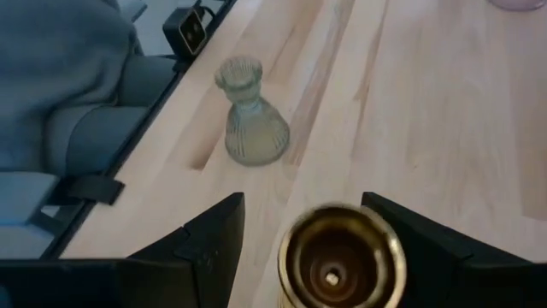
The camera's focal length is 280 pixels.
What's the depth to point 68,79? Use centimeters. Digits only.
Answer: 57.5
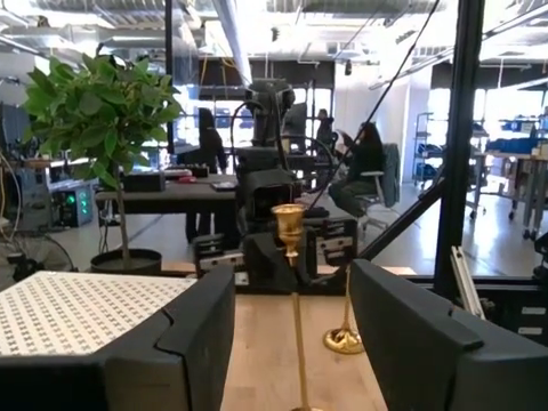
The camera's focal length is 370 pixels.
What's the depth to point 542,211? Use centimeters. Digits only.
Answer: 420.6
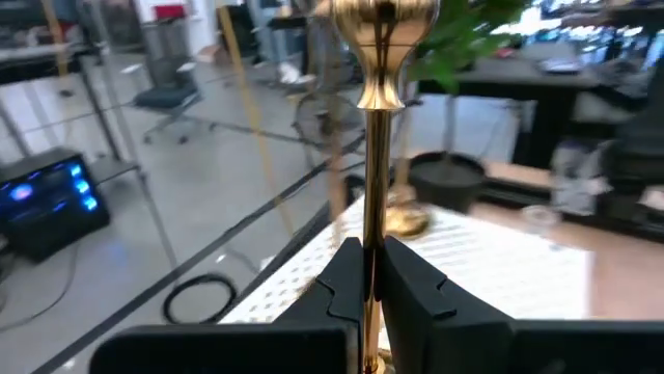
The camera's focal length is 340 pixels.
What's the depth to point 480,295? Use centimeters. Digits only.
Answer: 25.3
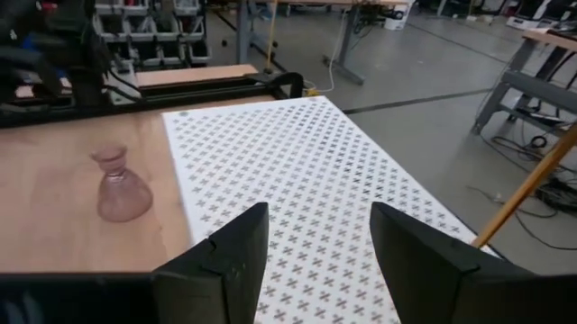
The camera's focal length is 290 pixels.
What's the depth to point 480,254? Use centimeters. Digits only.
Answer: 6.6
